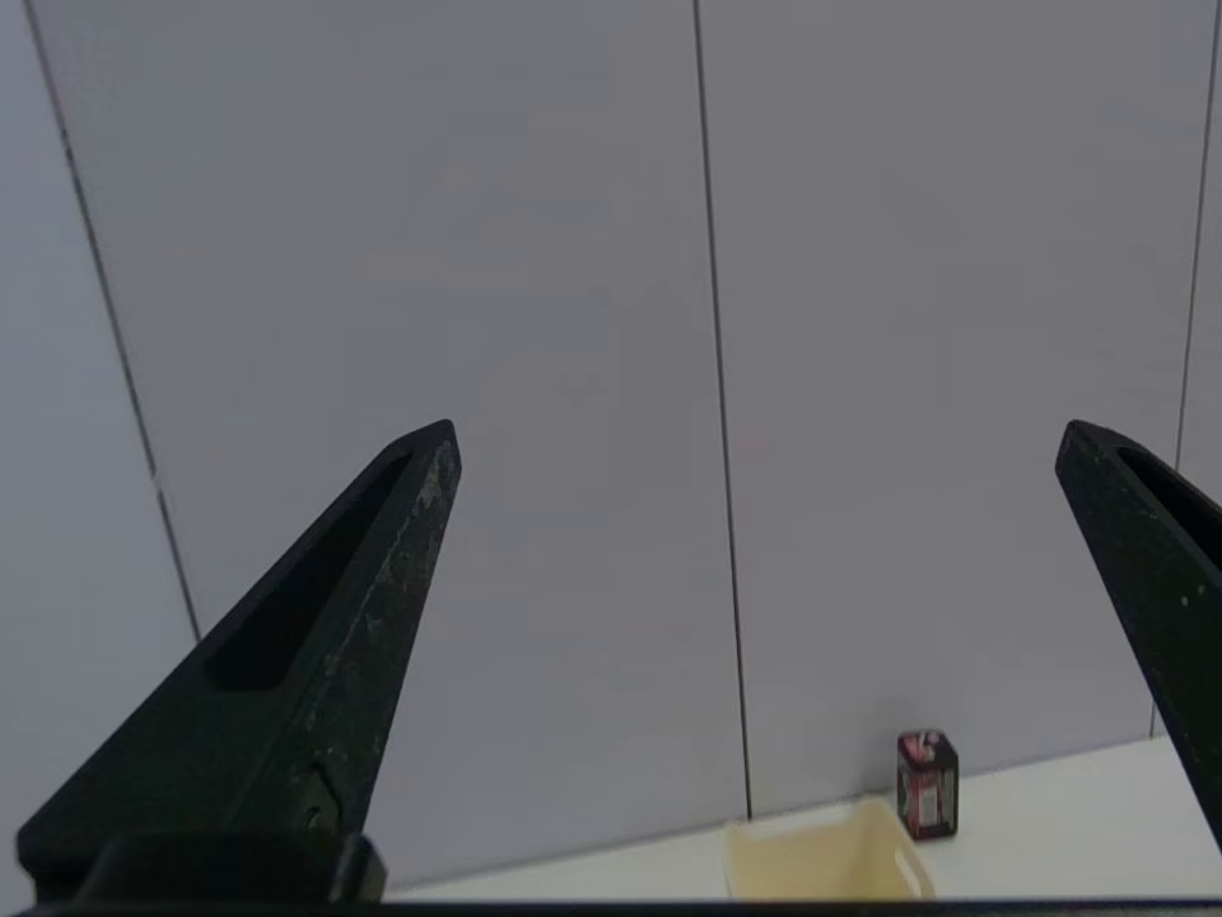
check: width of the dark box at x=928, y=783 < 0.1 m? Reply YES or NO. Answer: YES
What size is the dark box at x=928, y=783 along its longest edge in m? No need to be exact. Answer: roughly 0.09 m
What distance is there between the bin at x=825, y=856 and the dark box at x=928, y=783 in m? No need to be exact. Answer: roughly 0.14 m
